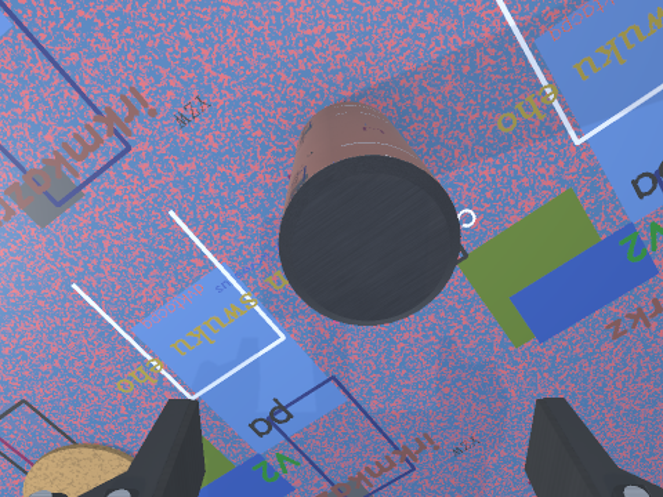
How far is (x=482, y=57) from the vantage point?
25.9 centimetres

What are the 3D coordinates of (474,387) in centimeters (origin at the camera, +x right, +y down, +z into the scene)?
(8.9, 8.7, 33.1)

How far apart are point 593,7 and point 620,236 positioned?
4.84 inches

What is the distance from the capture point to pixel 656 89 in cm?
26.6

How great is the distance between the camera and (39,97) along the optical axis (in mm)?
263

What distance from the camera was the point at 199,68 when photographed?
0.259 m

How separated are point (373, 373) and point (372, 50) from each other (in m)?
0.185

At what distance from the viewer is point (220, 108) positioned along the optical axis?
0.872 ft

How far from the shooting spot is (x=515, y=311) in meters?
0.311

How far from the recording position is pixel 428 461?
1.156ft

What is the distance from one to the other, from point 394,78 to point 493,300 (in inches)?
5.46

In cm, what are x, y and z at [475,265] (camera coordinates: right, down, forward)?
(8.2, 1.0, 30.0)

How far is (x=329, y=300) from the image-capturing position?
0.156m

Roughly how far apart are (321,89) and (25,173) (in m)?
0.156
